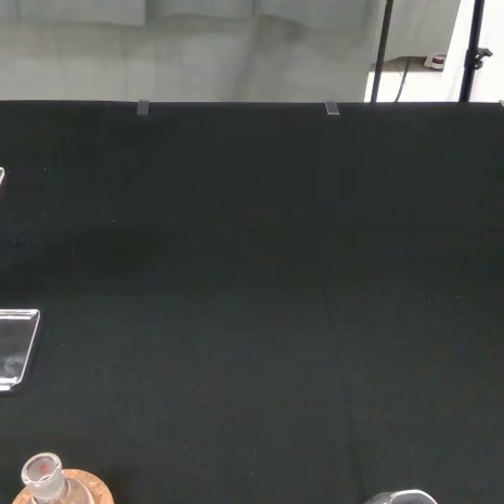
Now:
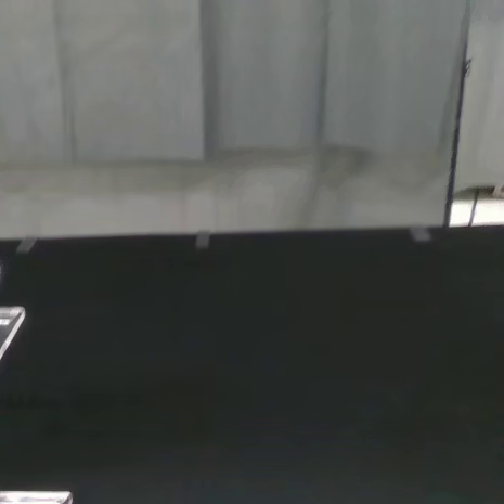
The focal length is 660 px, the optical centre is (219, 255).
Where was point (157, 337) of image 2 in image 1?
[105, 193]
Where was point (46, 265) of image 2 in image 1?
[1, 125]
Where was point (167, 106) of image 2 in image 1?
out of view
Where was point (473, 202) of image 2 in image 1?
[404, 71]
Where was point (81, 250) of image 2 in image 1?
[33, 113]
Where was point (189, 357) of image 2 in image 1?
[131, 209]
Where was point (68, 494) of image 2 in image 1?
[37, 311]
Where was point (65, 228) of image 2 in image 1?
[11, 86]
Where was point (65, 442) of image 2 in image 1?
[33, 273]
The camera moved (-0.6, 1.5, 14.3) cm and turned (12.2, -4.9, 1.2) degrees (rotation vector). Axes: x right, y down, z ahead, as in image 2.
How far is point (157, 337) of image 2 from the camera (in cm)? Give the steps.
Same point in image 1: (105, 193)
Lens distortion: small
Without the rotation = (105, 193) rotated by (-12.2, 4.9, -1.2) degrees = (163, 336)
Disparity in x = 163 − 157 = 6 px, too small to triangulate
Depth ≈ 71.5 cm
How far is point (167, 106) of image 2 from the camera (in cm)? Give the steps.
Same point in image 1: out of view, so can't triangulate
Depth ≈ 119.2 cm
